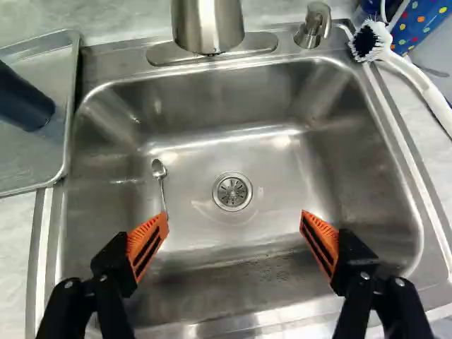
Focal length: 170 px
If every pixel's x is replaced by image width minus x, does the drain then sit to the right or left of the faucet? right
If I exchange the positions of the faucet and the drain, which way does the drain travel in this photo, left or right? right
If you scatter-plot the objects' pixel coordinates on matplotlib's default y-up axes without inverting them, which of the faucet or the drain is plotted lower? the faucet
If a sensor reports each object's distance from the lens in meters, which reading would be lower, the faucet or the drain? the faucet
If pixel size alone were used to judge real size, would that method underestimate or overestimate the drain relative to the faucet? underestimate
